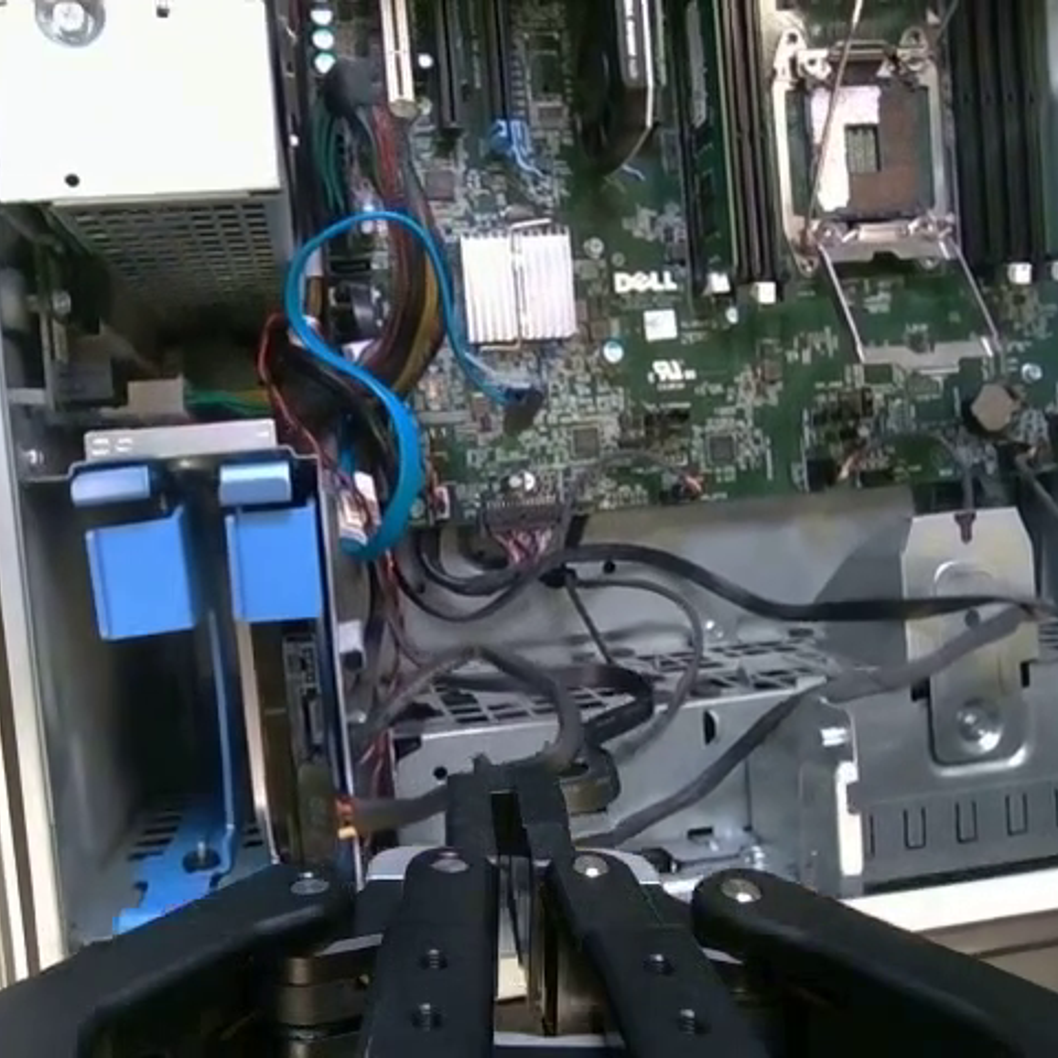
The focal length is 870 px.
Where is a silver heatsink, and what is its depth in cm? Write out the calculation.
Location: (521, 296)
Endpoints: (513, 229), (523, 339)
Size in pixels = √((523 - 513)² + (339 - 229)²) = 110 px
Real size ≈ 4.3 cm
Distance = focal length · real size / size in pixels = 870 · 4.3 / 110 = 34.0 cm
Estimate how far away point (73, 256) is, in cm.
22.4
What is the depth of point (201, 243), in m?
0.227
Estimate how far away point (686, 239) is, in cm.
35.4
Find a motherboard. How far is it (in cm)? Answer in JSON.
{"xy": [770, 296], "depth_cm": 34.1}
